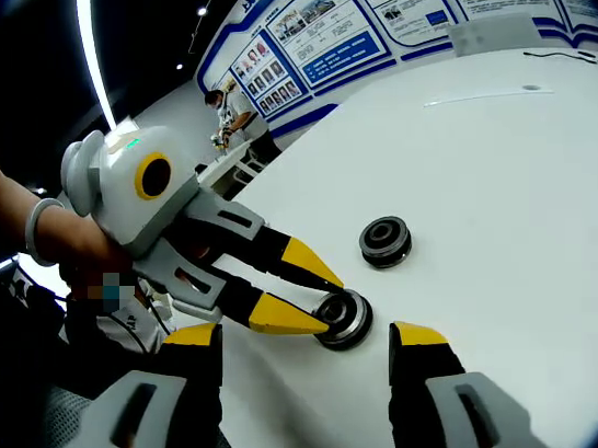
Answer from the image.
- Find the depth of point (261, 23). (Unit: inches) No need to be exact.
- 79in
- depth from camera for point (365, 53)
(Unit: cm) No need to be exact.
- 176cm
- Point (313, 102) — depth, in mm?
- 2671mm
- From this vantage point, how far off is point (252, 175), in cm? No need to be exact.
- 209cm
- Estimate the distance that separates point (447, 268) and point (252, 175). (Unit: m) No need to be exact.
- 2.08m
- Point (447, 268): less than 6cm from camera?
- nope
